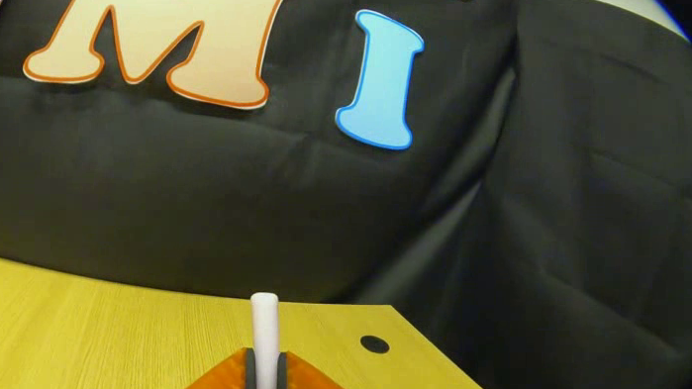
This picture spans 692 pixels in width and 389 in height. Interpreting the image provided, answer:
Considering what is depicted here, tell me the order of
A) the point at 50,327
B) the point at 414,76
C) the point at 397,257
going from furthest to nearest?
the point at 397,257 > the point at 414,76 > the point at 50,327

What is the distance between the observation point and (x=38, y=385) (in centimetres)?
14.7

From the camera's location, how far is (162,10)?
0.997ft

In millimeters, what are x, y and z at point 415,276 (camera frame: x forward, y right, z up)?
(678, 162, -202)

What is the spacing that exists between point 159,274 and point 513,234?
28.04 inches

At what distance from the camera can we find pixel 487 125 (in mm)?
699

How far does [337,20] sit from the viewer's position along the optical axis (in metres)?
0.450

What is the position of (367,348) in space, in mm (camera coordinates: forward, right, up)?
(444, 46, -270)

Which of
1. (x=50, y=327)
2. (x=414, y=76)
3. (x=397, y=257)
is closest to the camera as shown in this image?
(x=50, y=327)

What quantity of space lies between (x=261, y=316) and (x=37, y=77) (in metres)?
0.432

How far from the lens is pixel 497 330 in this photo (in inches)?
24.25

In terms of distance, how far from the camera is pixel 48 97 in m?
0.251

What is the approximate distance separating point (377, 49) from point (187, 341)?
59.1 centimetres

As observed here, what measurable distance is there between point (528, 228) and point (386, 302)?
0.378m

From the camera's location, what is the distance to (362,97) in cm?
50.4

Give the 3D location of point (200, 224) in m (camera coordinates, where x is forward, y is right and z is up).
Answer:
(0.423, -0.210, -0.048)

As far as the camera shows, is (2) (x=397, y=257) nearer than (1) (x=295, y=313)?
No

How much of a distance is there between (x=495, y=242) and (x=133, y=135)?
0.735 metres

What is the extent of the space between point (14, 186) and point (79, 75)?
0.654 feet

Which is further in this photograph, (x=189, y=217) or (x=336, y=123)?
(x=336, y=123)

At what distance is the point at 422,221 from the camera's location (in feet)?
2.169

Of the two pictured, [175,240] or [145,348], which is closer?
[145,348]

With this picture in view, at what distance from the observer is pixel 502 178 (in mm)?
696
